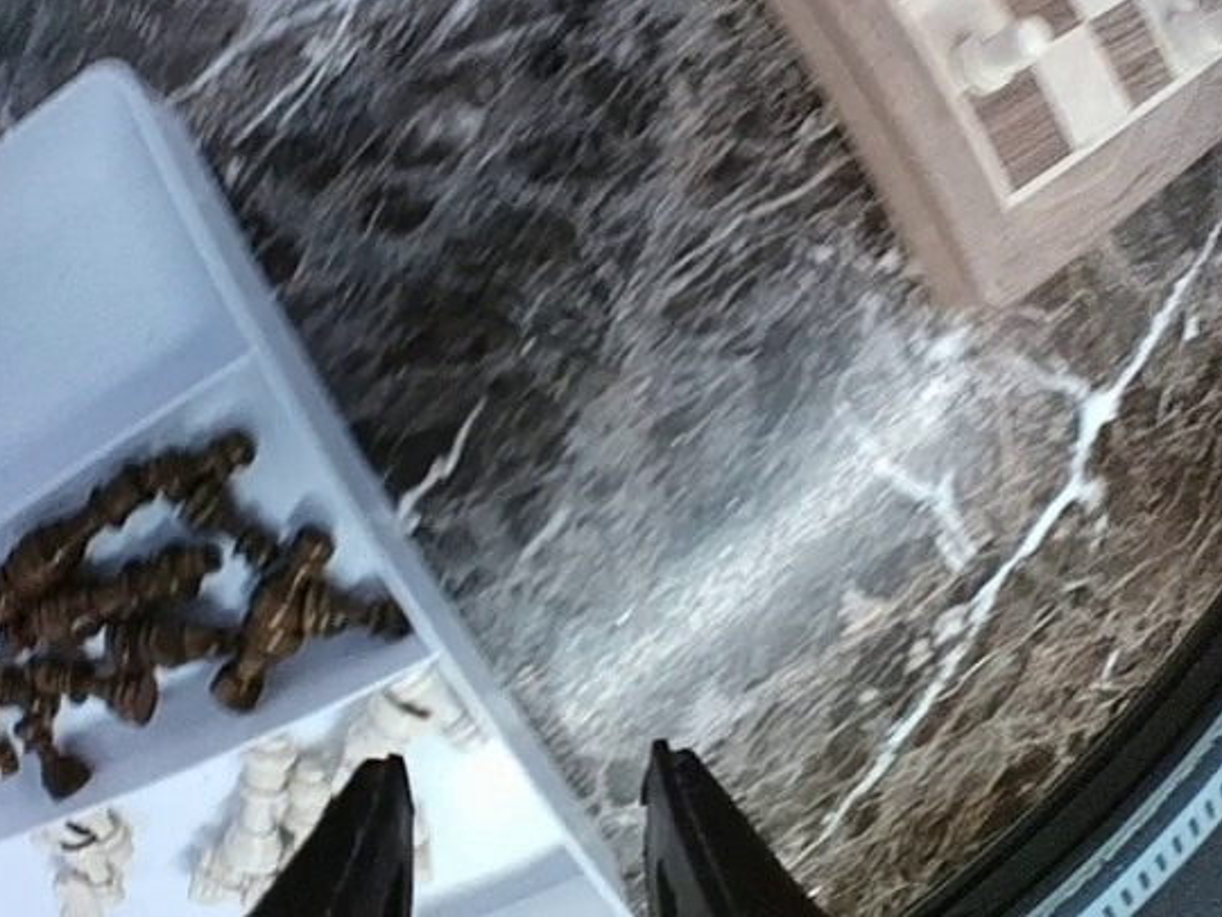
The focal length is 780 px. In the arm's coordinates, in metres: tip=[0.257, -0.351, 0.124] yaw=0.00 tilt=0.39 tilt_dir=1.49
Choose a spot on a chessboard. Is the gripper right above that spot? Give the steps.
Chessboard: at (1014, 5)
Spot straight below the gripper: (511, 568)
Offset right in the image ≈ 0.144 m
Offset up in the image ≈ 0.152 m
Image right, in the arm's axes = (cos(yaw), sin(yaw)) = (cos(0.00), sin(0.00)) = (1.000, 0.000)
Image up, in the arm's axes = (-sin(yaw), cos(yaw)) = (0.000, 1.000)
Move = offset right × image right + offset up × image up = 0.144 × (1.000, 0.000) + 0.152 × (0.000, 1.000) = (0.144, 0.152) m
Goal = tip + move = (0.257, -0.351) + (0.144, 0.152) = (0.401, -0.199) m
Distance to move = √(0.144² + 0.152²) = 0.209 m
Lined up (within 0.02 m)? 0.209 ≥ 0.02, so no
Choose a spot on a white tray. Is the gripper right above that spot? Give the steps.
White tray: at (69, 318)
Spot straight below the gripper: (511, 568)
Offset right in the image ≈ -0.123 m
Offset up in the image ≈ 0.070 m
Image right, in the arm's axes = (cos(yaw), sin(yaw)) = (cos(0.00), sin(0.00)) = (1.000, 0.000)
Image up, in the arm's axes = (-sin(yaw), cos(yaw)) = (0.000, 1.000)
Move = offset right × image right + offset up × image up = -0.123 × (1.000, 0.000) + 0.070 × (0.000, 1.000) = (-0.123, 0.070) m
Goal = tip + move = (0.257, -0.351) + (-0.123, 0.070) = (0.134, -0.281) m
Distance to move = √((-0.123)² + 0.070²) = 0.142 m
Lined up (within 0.02 m)? 0.142 ≥ 0.02, so no
